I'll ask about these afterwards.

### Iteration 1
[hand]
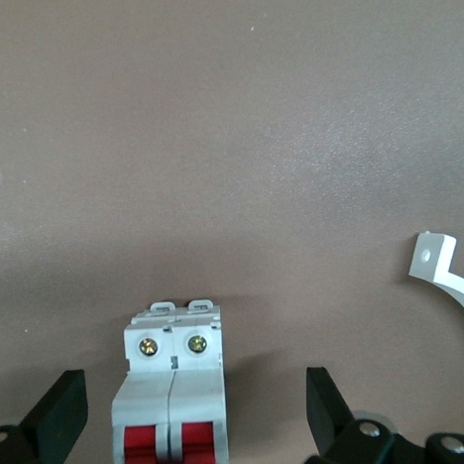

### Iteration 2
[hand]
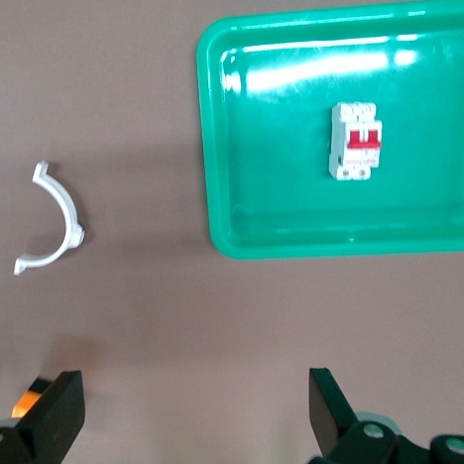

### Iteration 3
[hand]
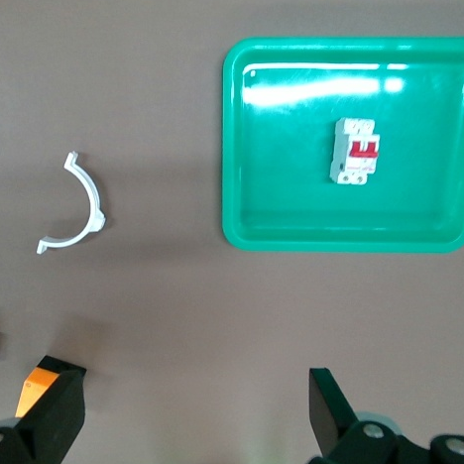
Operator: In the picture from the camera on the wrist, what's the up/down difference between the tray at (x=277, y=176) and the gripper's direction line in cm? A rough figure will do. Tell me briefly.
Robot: That's 10 cm up, gripper frame.
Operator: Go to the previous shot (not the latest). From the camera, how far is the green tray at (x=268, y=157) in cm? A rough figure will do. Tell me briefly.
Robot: Estimated at 45 cm.
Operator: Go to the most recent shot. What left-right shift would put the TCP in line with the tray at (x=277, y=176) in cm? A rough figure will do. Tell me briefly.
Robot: For the tray at (x=277, y=176): 9 cm right.
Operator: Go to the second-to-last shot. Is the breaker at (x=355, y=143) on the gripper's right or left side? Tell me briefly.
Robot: That's right.
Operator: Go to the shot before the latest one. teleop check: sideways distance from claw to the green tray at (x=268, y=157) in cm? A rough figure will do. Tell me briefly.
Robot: My estimate is 7 cm right.
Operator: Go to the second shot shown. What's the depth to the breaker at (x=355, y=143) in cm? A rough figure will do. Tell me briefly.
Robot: Its depth is about 38 cm.
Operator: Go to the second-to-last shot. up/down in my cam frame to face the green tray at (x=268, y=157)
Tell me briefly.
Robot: Direction: up.
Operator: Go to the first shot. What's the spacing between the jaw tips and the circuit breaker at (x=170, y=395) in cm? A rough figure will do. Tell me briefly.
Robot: The circuit breaker at (x=170, y=395) is 4 cm away.
